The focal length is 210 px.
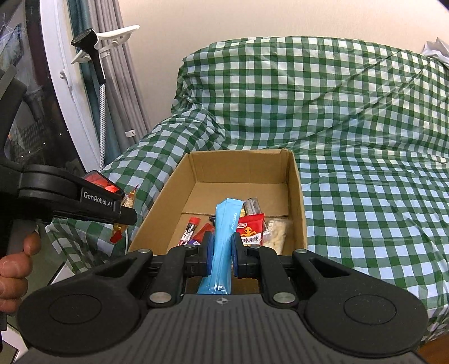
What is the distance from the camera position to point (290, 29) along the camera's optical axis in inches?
26.00

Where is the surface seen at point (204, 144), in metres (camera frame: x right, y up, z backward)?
(-0.062, 0.149, -0.705)

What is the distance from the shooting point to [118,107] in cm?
83.4

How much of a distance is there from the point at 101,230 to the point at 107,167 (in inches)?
8.52

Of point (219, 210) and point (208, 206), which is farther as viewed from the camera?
point (208, 206)

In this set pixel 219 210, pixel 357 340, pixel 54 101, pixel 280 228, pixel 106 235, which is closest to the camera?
pixel 357 340

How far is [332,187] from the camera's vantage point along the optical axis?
1.793 feet

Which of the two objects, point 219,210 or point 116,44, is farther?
point 116,44

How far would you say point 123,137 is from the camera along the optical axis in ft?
2.971

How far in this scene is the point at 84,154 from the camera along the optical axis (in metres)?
1.000

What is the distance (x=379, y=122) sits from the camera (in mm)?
595

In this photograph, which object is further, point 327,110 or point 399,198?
point 327,110

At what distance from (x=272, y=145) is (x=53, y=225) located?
71.9cm

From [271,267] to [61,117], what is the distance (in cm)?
125.0

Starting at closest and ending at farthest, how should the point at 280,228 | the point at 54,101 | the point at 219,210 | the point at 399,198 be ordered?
the point at 219,210 < the point at 280,228 < the point at 399,198 < the point at 54,101

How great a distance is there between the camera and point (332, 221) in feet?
1.492

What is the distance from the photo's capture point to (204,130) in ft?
2.396

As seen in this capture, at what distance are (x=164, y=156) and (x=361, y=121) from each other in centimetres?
68.4

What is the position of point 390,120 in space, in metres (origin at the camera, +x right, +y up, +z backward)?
(0.631, 0.256, -0.575)

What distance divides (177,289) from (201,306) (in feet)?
0.040

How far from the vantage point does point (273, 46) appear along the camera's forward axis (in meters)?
0.628

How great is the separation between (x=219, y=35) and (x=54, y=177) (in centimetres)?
95.8

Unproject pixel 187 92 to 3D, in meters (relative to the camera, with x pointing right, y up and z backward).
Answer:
(-0.148, 0.398, -0.806)
